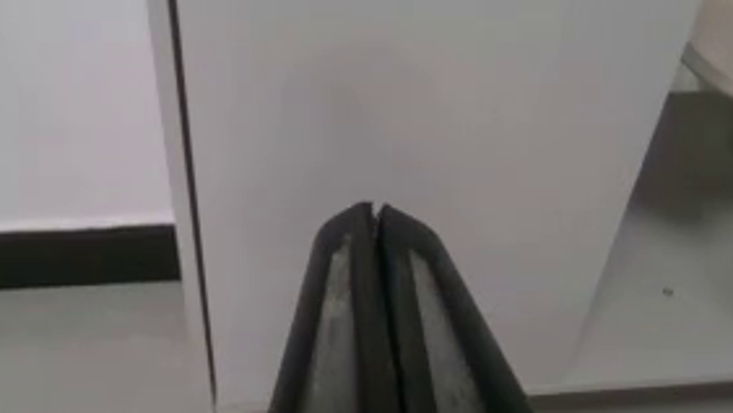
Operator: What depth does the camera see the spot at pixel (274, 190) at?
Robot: 376 mm.
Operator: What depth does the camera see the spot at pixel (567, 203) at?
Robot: 416 mm.
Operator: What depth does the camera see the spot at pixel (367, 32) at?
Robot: 335 mm.
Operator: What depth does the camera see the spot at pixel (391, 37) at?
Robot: 339 mm.
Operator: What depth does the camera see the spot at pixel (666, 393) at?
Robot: 650 mm.
